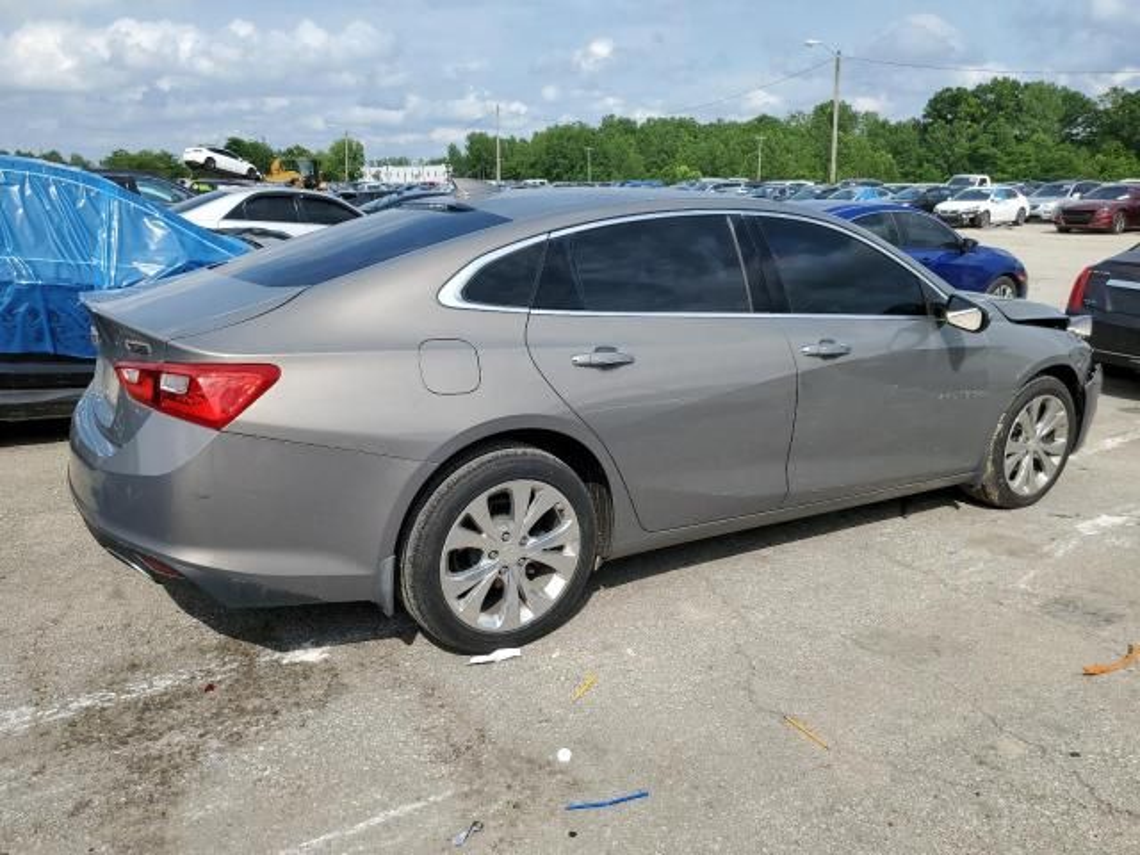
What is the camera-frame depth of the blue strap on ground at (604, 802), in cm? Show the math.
Edges: (565, 809), (649, 794)
Physical span across the view ~ 23.1 cm
Apparent span = sqrt((649 - 565)**2 + (809 - 794)**2) = 85 px
Focal length ~ 1020 px
Depth = focal length * physical span / apparent span = 1020 * 23.1 / 85 = 277.2 cm
